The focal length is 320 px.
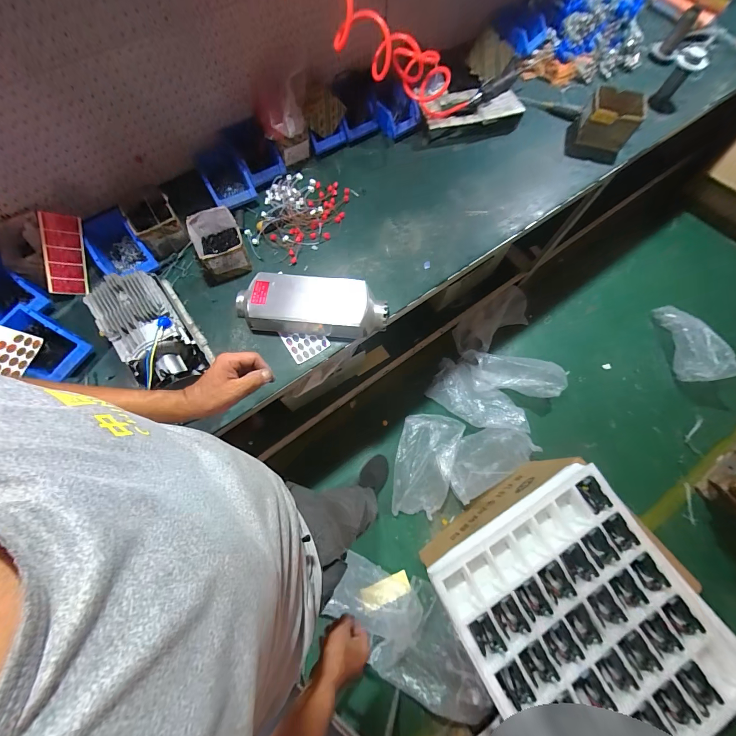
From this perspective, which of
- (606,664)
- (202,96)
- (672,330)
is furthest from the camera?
(672,330)

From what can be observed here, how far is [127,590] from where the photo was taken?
6.34 inches

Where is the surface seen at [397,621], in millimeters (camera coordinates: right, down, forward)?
(106, 903, 1130)

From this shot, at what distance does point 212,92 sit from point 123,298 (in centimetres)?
66.7

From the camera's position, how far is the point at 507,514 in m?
0.793

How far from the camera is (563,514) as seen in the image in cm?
84.3

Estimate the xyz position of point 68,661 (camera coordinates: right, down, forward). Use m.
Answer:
(-0.122, 0.120, 0.130)

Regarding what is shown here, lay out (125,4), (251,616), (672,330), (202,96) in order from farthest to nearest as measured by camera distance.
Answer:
(672,330)
(202,96)
(125,4)
(251,616)

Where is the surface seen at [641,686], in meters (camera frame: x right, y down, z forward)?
(0.592, 0.688, 0.687)

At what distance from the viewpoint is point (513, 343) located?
1615 mm

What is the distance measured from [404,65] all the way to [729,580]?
2.289 meters

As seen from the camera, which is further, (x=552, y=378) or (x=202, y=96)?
(x=552, y=378)

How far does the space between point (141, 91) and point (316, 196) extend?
470 millimetres

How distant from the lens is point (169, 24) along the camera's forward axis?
0.724 meters

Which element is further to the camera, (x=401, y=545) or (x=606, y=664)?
(x=401, y=545)

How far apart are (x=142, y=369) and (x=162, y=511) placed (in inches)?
20.98

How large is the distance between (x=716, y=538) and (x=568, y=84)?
1.954 m

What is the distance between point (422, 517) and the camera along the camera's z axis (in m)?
1.337

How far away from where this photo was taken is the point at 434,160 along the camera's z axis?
3.337 feet

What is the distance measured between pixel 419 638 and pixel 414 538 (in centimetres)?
32.4

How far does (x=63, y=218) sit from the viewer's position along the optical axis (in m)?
0.772

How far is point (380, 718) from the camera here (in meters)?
1.111

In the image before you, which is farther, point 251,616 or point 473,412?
point 473,412
